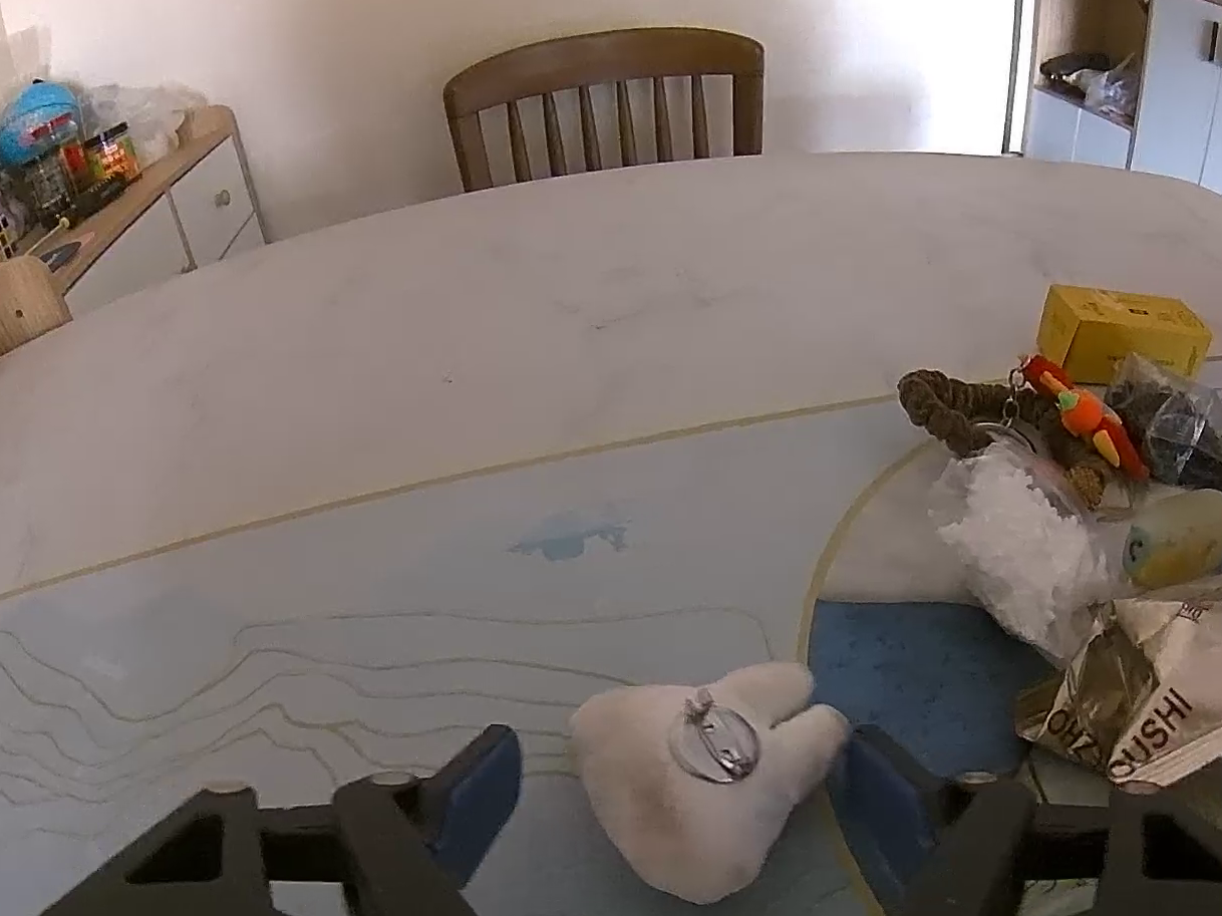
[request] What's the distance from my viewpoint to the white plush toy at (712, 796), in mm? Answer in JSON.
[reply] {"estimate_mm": 129}
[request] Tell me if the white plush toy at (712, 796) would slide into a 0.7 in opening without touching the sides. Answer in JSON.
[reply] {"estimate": false}
